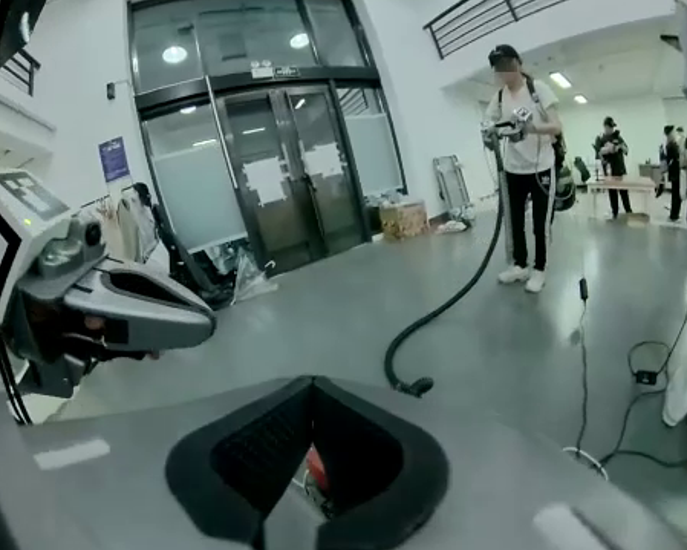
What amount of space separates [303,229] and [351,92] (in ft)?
7.34

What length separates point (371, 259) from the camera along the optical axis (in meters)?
2.78

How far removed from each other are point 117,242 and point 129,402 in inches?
57.55

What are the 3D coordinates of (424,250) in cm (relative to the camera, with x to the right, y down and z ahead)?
(95.9, -28.1, 265.9)

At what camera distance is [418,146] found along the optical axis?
3.24m

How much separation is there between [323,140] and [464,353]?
117.31 inches

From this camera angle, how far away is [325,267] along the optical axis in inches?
115.56

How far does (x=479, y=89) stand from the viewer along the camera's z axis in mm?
3682

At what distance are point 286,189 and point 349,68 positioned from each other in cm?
213.3

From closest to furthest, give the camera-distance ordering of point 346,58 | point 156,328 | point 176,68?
1. point 156,328
2. point 176,68
3. point 346,58

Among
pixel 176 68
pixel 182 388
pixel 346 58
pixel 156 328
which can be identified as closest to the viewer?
pixel 156 328

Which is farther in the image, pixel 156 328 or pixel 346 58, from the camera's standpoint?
pixel 346 58

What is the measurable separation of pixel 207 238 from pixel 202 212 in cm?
32.5

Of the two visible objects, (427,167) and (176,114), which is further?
(427,167)

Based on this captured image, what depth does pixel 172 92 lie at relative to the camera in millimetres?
1785

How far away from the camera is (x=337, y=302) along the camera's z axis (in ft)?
6.44

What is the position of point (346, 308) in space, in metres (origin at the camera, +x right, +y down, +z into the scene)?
(0.026, 0.269, 1.830)

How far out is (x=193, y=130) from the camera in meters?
2.12

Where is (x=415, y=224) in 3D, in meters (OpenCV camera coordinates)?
(1.061, -0.730, 3.283)

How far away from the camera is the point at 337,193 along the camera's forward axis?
313.2 cm

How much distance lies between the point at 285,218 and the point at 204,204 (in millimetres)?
1037

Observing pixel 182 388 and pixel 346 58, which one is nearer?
pixel 182 388

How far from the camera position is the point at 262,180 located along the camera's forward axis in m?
2.63
